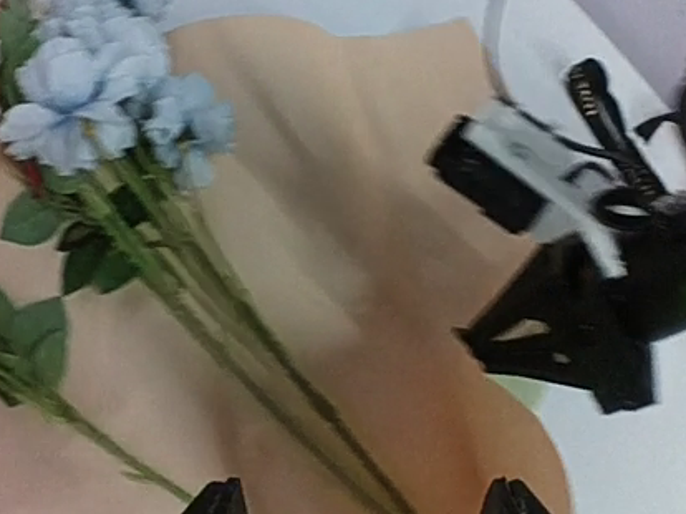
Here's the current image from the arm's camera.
As far as I can tell, point (552, 38) is 20.8 in from the camera.
Relative to the camera, point (589, 83) is deeper than point (502, 256) by 3.5 in.
A string stretched from the flowers near (106, 105) to point (502, 256) would measure 11.2 in.
Of point (357, 466) and the flowers near (106, 105), the one sitting further away is point (357, 466).
Of point (310, 25) and point (118, 397), the one farther from the camera is point (310, 25).
Going straight from point (552, 38) to point (310, 25) covers 10.7 in.
Point (118, 397) and point (325, 29) sit about 12.2 in from each other.
